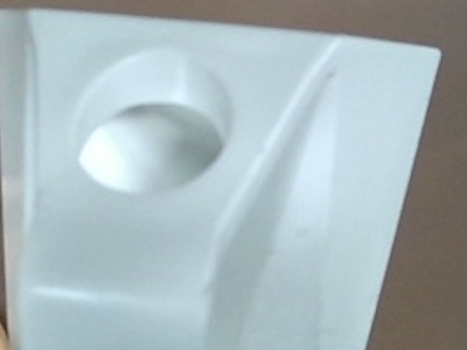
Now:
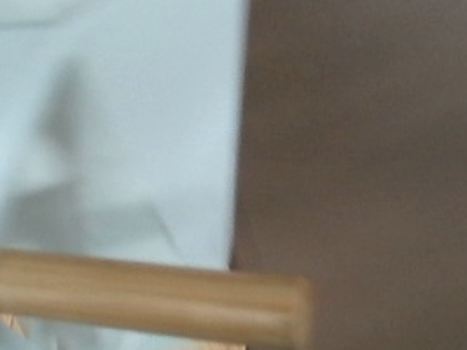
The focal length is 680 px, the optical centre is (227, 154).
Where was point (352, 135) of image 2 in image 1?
hidden
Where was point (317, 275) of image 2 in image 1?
hidden
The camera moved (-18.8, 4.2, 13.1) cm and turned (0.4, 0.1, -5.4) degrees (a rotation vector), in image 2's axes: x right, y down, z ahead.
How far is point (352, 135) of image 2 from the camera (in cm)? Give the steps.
In image 1: hidden, so can't triangulate
Depth by eye ≈ 37.7 cm
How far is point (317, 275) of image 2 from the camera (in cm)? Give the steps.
In image 1: hidden, so can't triangulate
Depth by eye ≈ 38.4 cm
